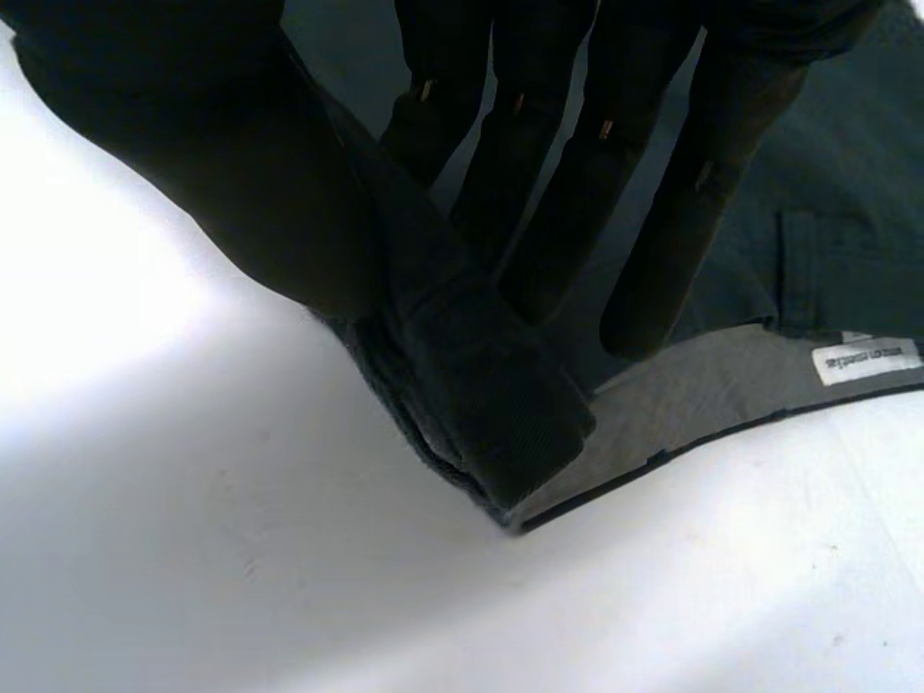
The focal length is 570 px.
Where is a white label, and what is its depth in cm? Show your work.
Location: (864, 360)
Opposite edges: (863, 341), (870, 375)
Apparent size = √((870 − 863)² + (375 − 341)²) = 35 px
Real size ≈ 1.7 cm
Depth = focal length × real size / apparent size = 570 × 1.7 / 35 = 27.7 cm
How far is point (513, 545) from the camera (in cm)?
18.2
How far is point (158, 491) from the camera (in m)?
0.16
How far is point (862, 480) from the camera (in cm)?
24.1
